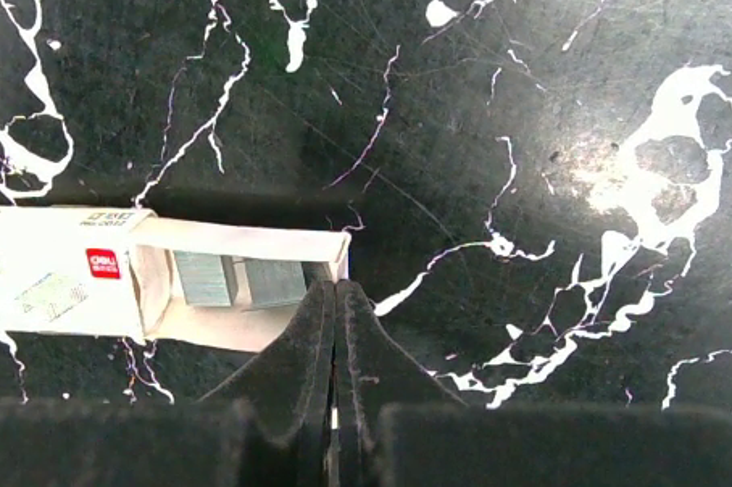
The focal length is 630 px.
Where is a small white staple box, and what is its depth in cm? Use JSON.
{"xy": [36, 270], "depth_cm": 15.6}
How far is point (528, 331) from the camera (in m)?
0.17
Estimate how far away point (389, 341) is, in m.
0.11
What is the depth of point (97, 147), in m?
0.16
